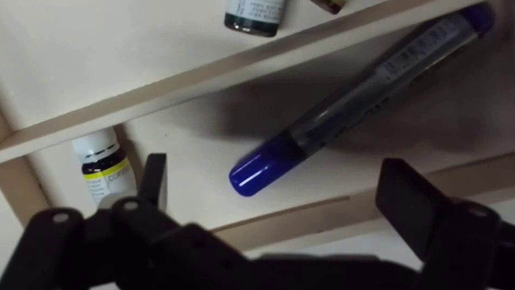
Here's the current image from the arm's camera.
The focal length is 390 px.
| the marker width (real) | 1.6 centimetres |
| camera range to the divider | 16.5 centimetres |
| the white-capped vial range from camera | 19.5 centimetres |
